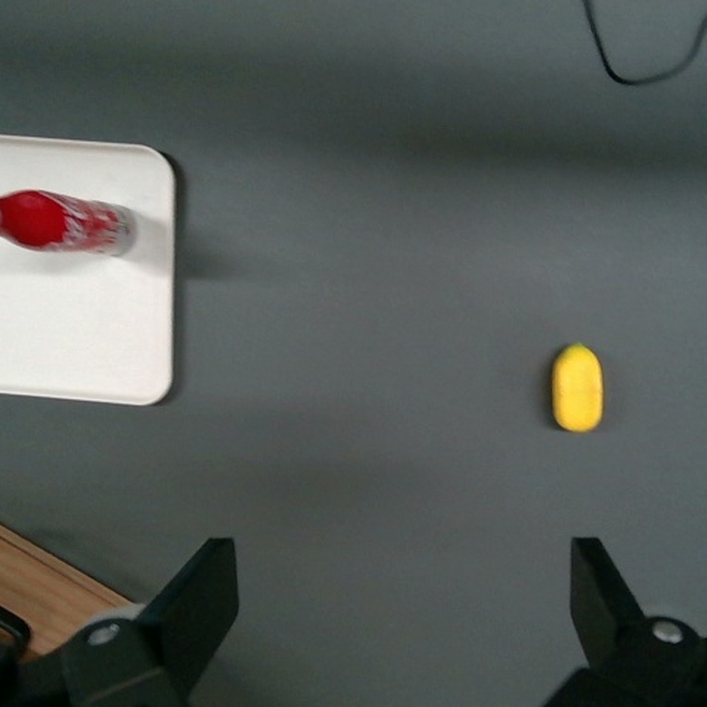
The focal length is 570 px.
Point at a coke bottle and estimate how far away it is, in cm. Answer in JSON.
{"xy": [34, 220], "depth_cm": 45.8}
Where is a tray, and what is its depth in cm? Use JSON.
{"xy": [50, 324], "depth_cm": 60.0}
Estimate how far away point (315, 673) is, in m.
0.645
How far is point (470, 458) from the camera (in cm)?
61.1
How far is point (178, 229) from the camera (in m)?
0.588
